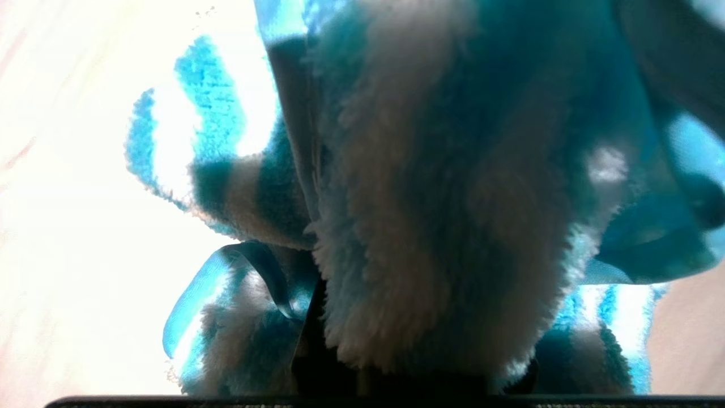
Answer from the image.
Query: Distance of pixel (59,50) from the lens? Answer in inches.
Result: 5.4 in
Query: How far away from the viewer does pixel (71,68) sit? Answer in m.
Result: 0.136 m
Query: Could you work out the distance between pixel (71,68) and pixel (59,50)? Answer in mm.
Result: 8 mm
